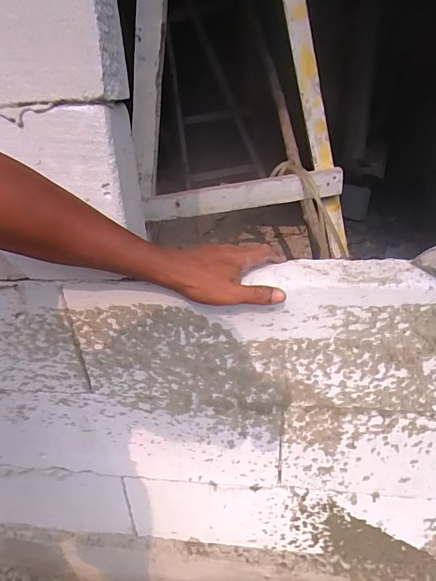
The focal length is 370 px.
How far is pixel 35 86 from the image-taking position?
349 mm

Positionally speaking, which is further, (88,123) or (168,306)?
(168,306)

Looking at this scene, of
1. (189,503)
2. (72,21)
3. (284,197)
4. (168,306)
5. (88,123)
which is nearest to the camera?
(72,21)

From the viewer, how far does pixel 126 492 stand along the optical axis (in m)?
0.667

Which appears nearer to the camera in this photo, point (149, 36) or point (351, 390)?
point (351, 390)

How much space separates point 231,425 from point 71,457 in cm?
29.8

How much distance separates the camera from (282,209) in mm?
1762

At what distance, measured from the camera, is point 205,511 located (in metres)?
0.671

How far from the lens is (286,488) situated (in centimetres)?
61.7

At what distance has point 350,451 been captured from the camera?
0.554 m

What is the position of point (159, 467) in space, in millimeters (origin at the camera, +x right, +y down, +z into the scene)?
(-100, 301, 625)

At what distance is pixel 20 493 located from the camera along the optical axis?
703 mm

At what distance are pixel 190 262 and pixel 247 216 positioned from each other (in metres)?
1.416

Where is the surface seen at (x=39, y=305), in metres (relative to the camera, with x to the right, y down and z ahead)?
(-0.236, 0.019, 0.485)

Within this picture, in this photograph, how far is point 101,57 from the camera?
332 mm

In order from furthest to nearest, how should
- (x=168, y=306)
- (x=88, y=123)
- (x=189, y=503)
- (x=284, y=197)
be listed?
1. (x=284, y=197)
2. (x=189, y=503)
3. (x=168, y=306)
4. (x=88, y=123)

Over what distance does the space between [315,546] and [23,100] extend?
822mm

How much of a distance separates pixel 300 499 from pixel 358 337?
1.126 feet

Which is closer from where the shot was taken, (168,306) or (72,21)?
(72,21)

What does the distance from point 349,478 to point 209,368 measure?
301 millimetres

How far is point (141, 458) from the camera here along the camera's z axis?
2.032 feet

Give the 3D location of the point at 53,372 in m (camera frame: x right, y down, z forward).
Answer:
(-0.245, 0.122, 0.544)

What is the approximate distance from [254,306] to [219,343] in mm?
73
